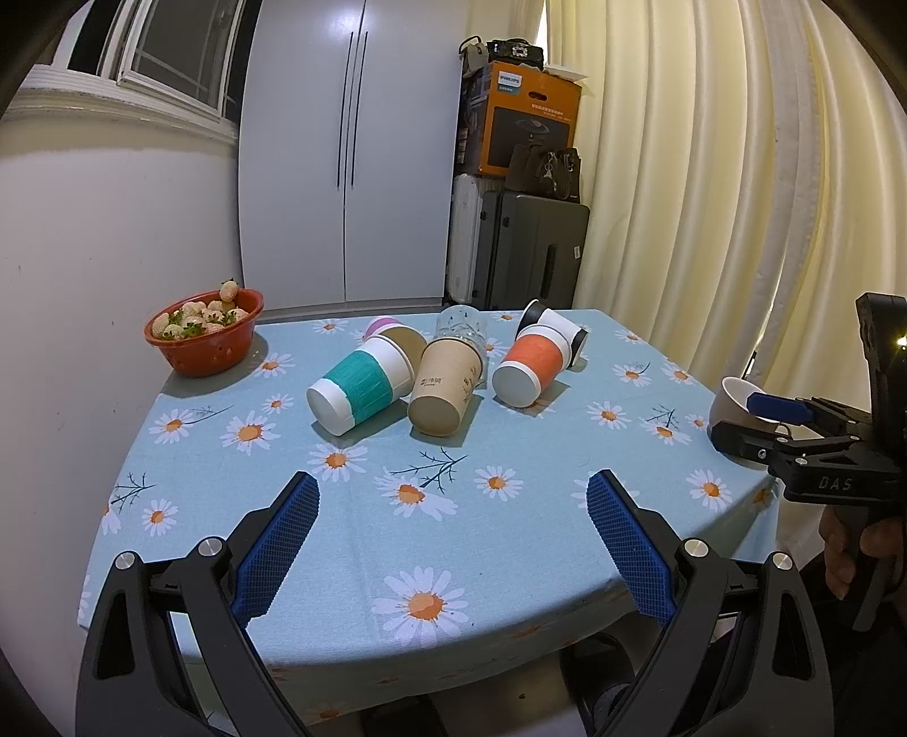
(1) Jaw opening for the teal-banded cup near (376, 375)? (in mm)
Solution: Close to 60 mm.
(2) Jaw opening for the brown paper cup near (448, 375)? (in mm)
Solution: Close to 55 mm.
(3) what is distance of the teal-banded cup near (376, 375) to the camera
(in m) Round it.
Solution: The teal-banded cup near (376, 375) sits about 0.32 m away.
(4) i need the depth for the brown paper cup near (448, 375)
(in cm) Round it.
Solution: It's 33 cm away.
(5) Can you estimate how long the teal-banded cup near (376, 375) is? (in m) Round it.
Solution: It comes to about 0.11 m.
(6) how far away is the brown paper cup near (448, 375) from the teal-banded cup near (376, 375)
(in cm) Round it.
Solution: The distance is about 7 cm.
